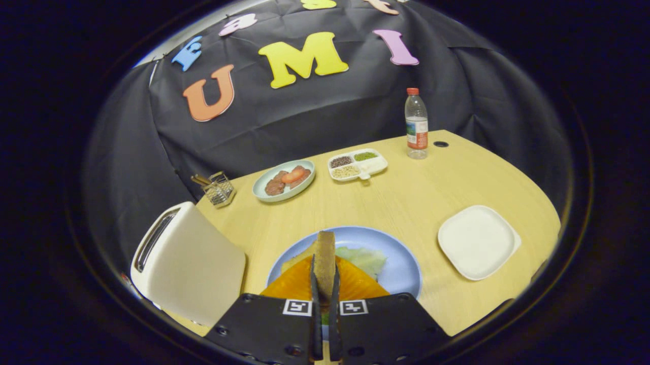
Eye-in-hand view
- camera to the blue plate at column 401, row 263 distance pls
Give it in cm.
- 17.3 cm
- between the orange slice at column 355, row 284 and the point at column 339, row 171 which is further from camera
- The point at column 339, row 171
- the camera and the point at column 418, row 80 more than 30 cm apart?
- Yes
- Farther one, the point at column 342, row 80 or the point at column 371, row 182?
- The point at column 342, row 80
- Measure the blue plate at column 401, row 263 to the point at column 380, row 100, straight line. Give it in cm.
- 71.9 cm
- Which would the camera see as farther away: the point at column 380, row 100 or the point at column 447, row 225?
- The point at column 380, row 100
